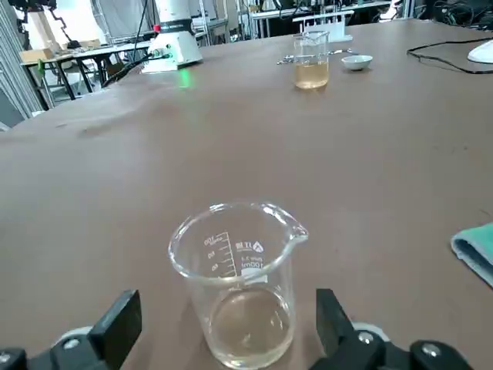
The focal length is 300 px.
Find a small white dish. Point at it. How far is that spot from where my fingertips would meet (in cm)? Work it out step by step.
Where the fingertips would meet: pixel (231, 290), depth ≈ 15.6 cm
Small white dish: pixel (353, 62), depth ≈ 68.2 cm
Forward = object depth − fingertip depth = 68.2 − 15.6 = 52.6 cm
Right of the fingertips ≈ 25.1 cm
Down from the fingertips ≈ -34.0 cm
Distance = √(forward² + right² + down²) = √(52.6² + 25.1² + (-34.0)²) = 67.5 cm
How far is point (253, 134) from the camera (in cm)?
44.3
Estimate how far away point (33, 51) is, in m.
2.713
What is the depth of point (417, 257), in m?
0.206
